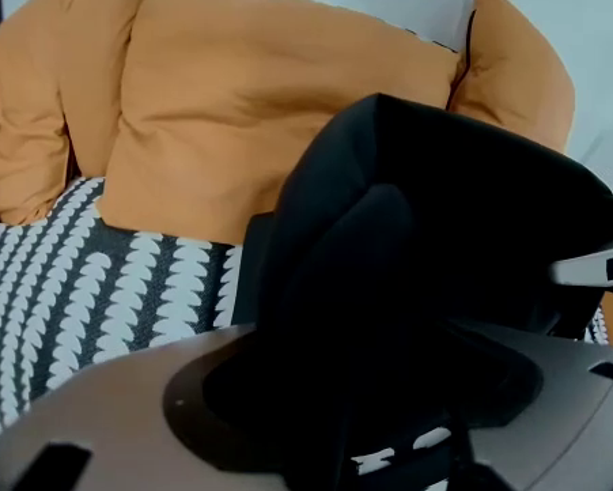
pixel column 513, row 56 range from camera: 13.2cm
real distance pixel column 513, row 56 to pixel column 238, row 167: 43.9cm
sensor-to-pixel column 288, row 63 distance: 17.1cm
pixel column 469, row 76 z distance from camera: 19.7cm
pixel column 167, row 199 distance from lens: 20.9cm
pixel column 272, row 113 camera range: 19.9cm
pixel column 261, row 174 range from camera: 20.6cm
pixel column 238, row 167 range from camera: 20.4cm
